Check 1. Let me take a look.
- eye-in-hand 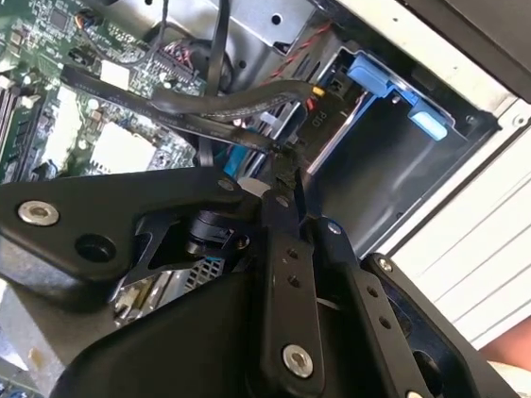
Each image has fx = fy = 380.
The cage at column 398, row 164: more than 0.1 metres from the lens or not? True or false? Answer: true
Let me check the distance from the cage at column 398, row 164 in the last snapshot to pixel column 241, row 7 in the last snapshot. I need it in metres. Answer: 0.119 metres
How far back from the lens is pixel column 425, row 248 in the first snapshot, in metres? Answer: 0.372 metres
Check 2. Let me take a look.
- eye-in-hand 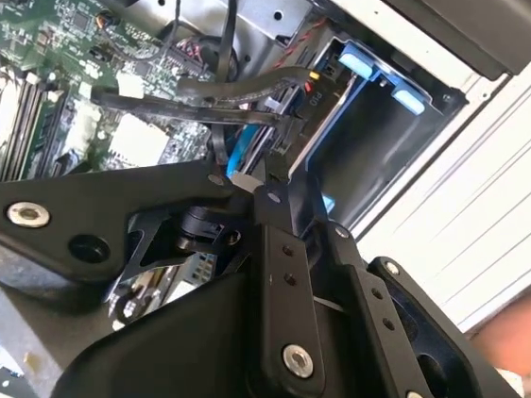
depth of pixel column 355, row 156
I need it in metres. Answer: 0.263 metres
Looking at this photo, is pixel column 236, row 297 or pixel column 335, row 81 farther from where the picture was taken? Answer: pixel column 335, row 81
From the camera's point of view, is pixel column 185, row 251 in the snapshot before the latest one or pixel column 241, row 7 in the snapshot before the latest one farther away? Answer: pixel column 241, row 7 in the snapshot before the latest one
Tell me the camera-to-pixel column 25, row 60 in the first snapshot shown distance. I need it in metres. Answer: 0.294 metres
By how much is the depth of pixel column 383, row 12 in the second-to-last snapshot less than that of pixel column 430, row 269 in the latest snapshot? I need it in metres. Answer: 0.301 metres
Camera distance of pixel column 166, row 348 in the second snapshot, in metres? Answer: 0.064 metres
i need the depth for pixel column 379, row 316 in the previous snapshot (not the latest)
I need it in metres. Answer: 0.083 metres
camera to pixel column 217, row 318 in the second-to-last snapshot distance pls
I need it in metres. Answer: 0.075 metres
